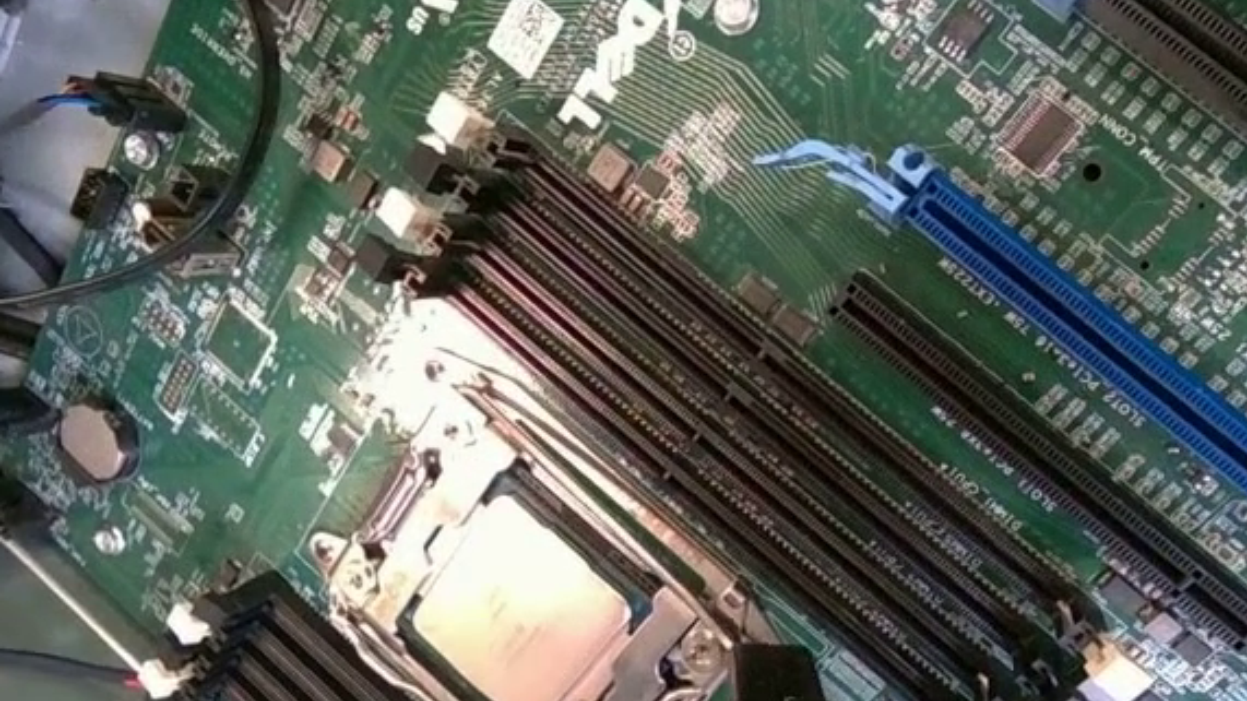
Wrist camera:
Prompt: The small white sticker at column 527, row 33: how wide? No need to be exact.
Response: About 1 cm.

